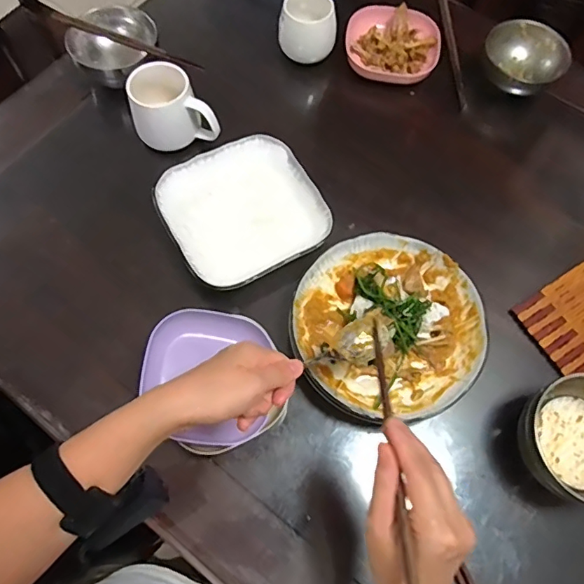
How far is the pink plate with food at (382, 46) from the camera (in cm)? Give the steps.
Edges: (345, 45), (441, 45)
Physical size: about 15.4 cm
Apparent size = 441 - 345 = 96 px
Focal length: about 490 px
Distance from the camera = focal length * physical size / apparent size = 490 * 15.4 / 96 = 78.6 cm
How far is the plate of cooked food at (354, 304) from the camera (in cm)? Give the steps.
Edges: (289, 329), (487, 329)
Physical size: about 23.6 cm
Apparent size = 487 - 289 = 198 px
Distance from the camera = focal length * physical size / apparent size = 490 * 23.6 / 198 = 58.4 cm
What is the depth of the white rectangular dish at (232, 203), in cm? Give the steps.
Edges: (176, 245), (309, 177)
Physical size: about 20.1 cm
Apparent size = sqrt((309 - 176)^2 + (245 - 177)^2) = 149 px
Distance from the camera = focal length * physical size / apparent size = 490 * 20.1 / 149 = 66.1 cm
